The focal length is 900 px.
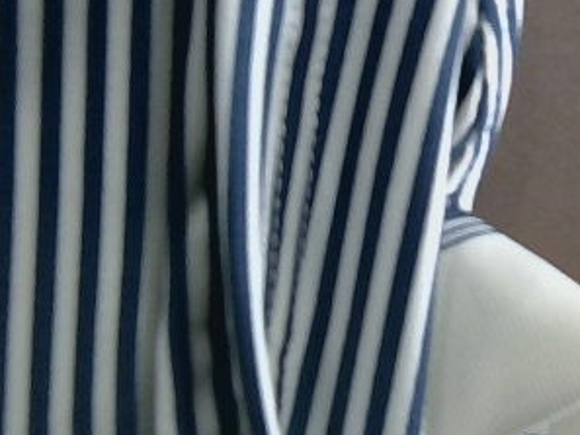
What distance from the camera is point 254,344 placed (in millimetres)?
125

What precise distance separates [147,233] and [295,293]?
0.93 inches

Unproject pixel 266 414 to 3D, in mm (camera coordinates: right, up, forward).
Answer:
(-3, -27, 126)

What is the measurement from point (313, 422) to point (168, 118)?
0.050 meters

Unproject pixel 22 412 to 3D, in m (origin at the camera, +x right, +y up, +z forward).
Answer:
(-0.038, -0.028, 0.137)

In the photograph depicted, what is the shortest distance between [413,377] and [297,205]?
30mm

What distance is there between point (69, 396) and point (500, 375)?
6.4 centimetres

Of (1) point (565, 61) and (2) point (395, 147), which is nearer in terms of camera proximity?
(2) point (395, 147)

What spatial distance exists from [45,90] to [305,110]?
0.037 meters

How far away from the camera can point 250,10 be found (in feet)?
0.403

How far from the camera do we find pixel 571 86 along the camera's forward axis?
15.2 centimetres

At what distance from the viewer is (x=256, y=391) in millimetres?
125

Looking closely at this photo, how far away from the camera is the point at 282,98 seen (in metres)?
0.131

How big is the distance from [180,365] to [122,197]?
0.026 metres

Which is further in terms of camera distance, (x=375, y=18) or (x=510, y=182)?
(x=510, y=182)

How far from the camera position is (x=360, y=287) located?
132 millimetres

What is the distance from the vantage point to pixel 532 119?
152 millimetres

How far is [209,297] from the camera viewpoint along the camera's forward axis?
135 mm

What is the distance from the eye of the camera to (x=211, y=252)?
13.5cm

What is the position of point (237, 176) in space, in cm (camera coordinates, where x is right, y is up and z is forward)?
(-0.7, 0.5, 12.3)
